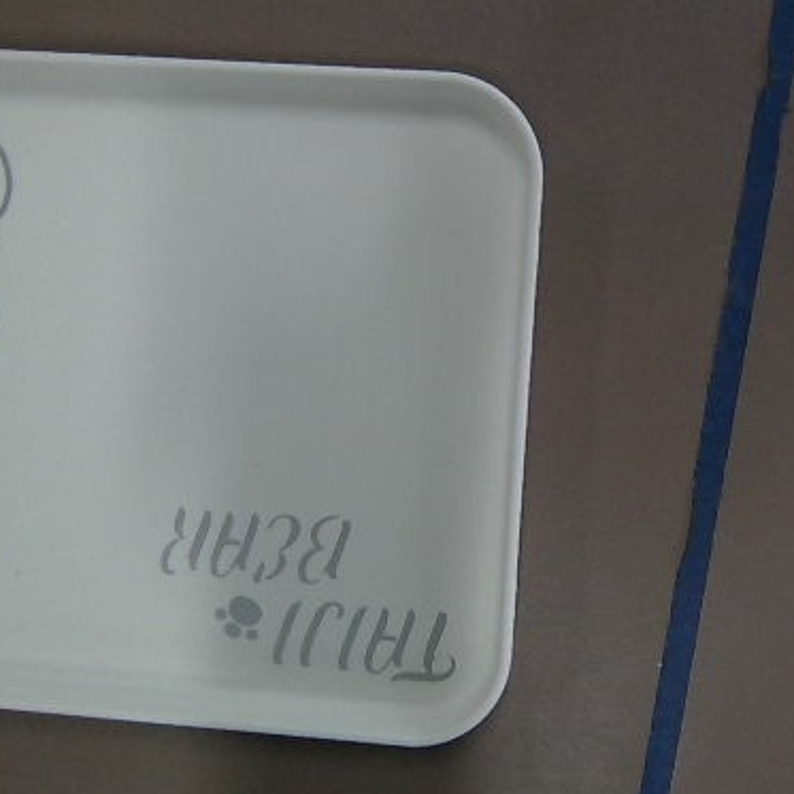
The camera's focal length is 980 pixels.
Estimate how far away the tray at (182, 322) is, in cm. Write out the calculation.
True size ≈ 22.5 cm
Edge pixels: (157, 721), (190, 62)
Size in the image = √((190 - 157)² + (721 - 62)²) = 660 px
Distance from the camera = focal length · true size / size in the image = 980 · 22.5 / 660 = 33.4 cm
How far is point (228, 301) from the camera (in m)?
0.335
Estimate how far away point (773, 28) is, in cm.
32.1
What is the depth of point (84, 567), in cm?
34.3
